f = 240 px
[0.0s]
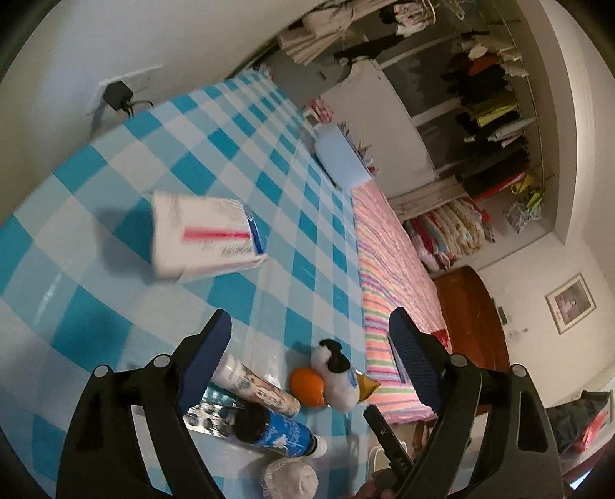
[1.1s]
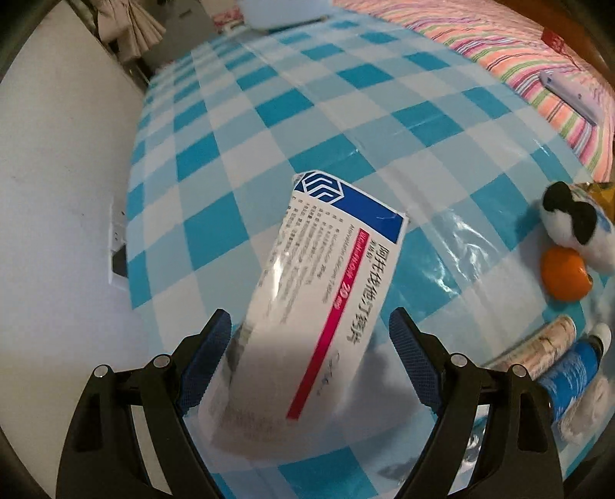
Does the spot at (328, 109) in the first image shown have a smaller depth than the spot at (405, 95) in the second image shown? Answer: No.
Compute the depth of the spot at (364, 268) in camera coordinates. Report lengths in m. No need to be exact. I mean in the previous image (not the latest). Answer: 0.6 m.
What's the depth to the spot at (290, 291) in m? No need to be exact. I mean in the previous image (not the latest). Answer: 0.3 m.
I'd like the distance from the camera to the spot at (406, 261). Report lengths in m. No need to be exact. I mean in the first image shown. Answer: 1.2 m.
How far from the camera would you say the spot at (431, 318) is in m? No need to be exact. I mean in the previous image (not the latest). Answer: 1.4 m.
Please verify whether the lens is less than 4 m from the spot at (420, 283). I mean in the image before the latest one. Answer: Yes.
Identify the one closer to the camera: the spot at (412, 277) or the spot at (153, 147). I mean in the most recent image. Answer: The spot at (412, 277).
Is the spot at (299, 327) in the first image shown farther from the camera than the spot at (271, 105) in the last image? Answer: Yes.
